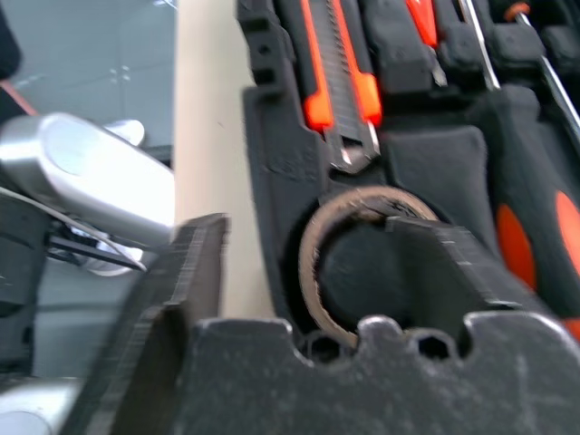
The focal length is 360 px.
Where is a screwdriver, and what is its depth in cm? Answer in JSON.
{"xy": [343, 109], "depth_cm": 13.8}
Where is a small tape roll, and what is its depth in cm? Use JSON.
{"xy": [365, 204], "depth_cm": 11.7}
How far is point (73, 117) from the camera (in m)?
0.32
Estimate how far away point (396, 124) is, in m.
0.15
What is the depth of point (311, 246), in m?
0.11
